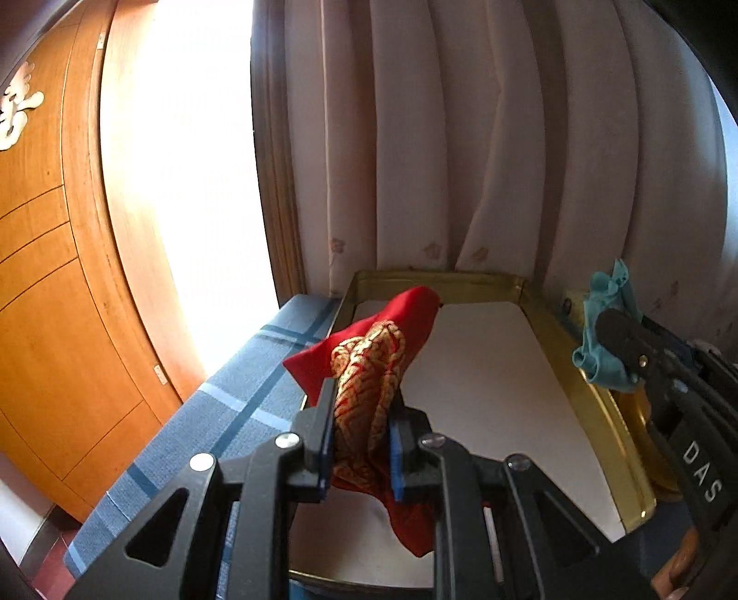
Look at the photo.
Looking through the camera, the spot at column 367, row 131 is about 22.6cm away.
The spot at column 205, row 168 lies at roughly 53.6cm from the camera.
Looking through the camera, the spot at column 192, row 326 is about 105.3cm away.
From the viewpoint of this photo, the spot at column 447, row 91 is 19.9cm away.
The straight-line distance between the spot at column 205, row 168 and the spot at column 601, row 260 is 76.6cm.
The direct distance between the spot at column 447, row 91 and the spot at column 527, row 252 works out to 18.5cm.
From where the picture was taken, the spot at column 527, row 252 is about 25.9cm away.
